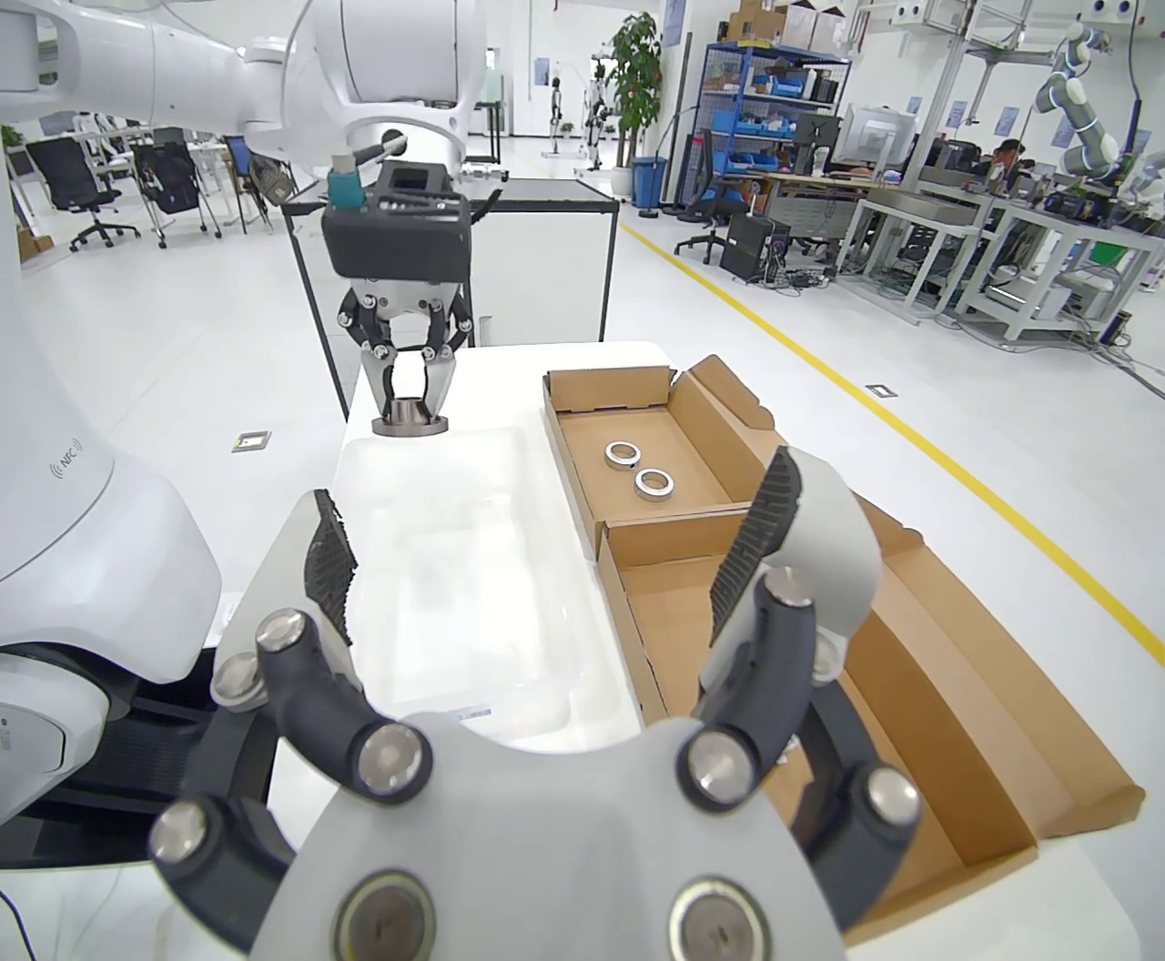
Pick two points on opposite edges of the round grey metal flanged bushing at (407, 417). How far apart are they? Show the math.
Actual span ≈ 4.4 cm
Edges: (381, 417), (444, 417)
Apparent span = 444 − 381 = 63 px
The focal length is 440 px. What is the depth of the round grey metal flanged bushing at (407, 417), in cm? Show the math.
Depth = focal length × actual span ÷ apparent span = 440 × 4.4 ÷ 63 = 30.7 cm
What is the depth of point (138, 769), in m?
0.385
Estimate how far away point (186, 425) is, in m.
1.694
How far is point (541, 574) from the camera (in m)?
0.470
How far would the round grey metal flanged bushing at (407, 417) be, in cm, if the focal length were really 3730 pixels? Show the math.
Depth = focal length × actual span ÷ apparent span = 3730 × 4.4 ÷ 63 = 260.5 cm
